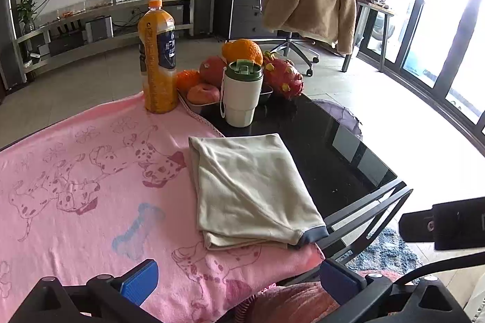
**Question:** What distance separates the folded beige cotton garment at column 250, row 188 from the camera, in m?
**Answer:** Its depth is about 0.410m.

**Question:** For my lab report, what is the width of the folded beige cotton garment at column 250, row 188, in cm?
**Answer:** Best guess: 17.9cm.

